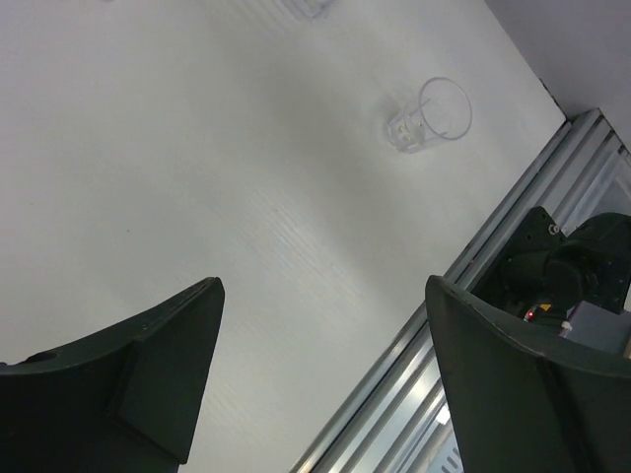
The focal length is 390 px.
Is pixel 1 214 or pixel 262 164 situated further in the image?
pixel 262 164

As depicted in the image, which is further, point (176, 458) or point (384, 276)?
point (384, 276)

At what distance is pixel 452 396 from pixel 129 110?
1.100 feet

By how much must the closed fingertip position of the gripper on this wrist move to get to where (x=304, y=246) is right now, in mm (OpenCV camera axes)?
(-17, -10, 227)

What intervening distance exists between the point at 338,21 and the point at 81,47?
254 millimetres

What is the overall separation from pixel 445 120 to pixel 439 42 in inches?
6.32

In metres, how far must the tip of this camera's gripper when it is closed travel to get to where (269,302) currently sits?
0.218

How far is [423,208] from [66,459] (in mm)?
409

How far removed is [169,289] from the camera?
1.072ft

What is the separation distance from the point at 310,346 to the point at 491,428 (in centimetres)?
29.0

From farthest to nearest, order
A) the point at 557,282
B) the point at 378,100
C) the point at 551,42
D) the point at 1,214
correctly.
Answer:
the point at 551,42 > the point at 378,100 > the point at 557,282 > the point at 1,214

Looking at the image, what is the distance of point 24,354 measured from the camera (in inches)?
11.19

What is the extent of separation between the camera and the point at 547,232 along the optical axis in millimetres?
491

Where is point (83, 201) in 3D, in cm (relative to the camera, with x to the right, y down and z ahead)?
(-19.3, -2.9, 31.0)

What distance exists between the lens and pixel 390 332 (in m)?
0.403

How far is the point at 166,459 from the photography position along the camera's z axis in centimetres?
9.7

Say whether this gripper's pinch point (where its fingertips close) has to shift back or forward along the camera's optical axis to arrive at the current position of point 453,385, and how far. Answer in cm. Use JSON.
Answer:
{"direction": "back", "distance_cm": 3.3}

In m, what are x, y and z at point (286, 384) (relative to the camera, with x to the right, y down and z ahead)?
(-0.032, 0.137, 0.356)

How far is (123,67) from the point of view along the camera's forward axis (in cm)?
33.2

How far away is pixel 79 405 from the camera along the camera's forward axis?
0.063 m

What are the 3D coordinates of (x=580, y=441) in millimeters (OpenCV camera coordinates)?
(42, 33, 61)

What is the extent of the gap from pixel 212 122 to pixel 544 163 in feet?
1.448

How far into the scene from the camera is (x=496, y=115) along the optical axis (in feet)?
1.621

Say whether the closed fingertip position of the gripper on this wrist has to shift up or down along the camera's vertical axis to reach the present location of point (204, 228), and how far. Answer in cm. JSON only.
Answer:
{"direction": "up", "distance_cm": 2.7}

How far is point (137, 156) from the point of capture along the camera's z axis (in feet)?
1.078

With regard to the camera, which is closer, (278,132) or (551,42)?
(278,132)

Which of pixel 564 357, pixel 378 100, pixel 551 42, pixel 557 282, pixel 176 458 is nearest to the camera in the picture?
pixel 564 357
